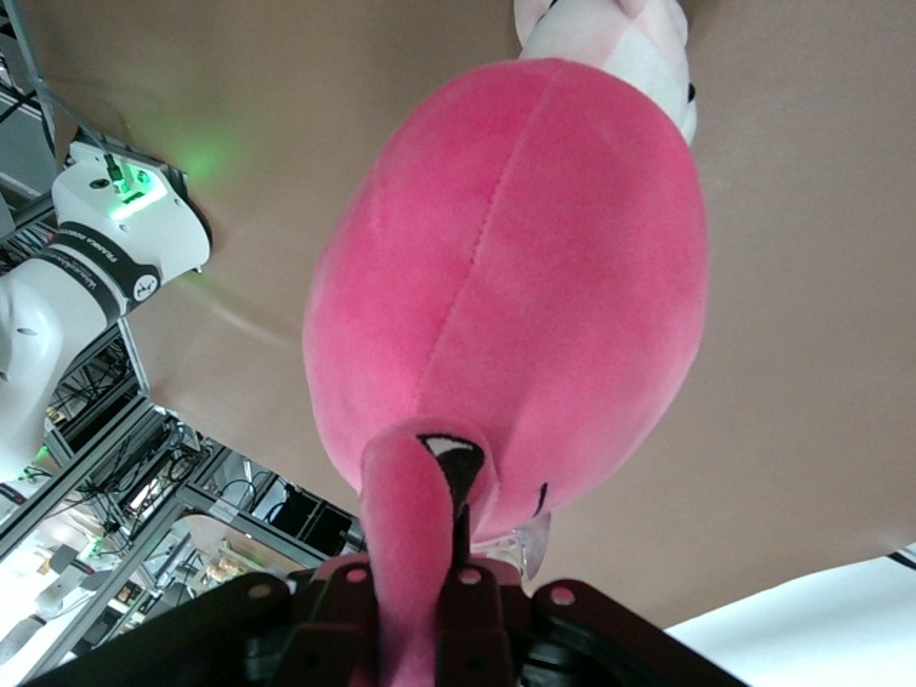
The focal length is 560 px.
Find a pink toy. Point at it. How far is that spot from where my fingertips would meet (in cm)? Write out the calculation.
Where the fingertips would meet: at (427, 559), depth: about 16.4 cm
Pink toy: at (504, 318), depth: about 15.6 cm
Forward = object depth - fingertip depth = 15.6 - 16.4 = -0.8 cm
Right of the fingertips: about 2.2 cm
Down from the fingertips: about -7.1 cm
Straight-line distance = sqrt(forward^2 + right^2 + down^2) = sqrt((-0.8)^2 + 2.2^2 + (-7.1)^2) = 7.5 cm
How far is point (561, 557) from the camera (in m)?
1.018
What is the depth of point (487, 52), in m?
0.441
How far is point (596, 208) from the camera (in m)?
0.166
